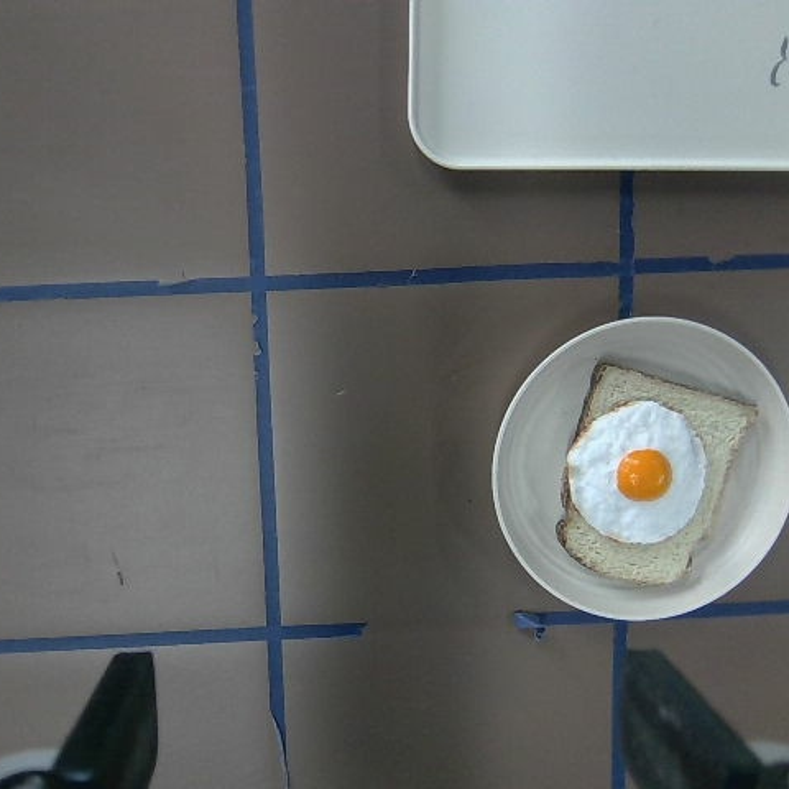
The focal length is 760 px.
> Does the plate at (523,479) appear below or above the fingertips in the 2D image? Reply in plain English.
The plate at (523,479) appears above the fingertips in the 2D image.
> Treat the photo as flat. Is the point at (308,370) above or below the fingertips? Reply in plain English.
In the photo, the point at (308,370) is above the fingertips.
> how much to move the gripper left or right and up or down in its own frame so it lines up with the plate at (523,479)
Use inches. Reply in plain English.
Shift 4.8 inches to the right and 1.3 inches down.
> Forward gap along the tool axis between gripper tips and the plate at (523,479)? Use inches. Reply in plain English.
13.6 inches more.
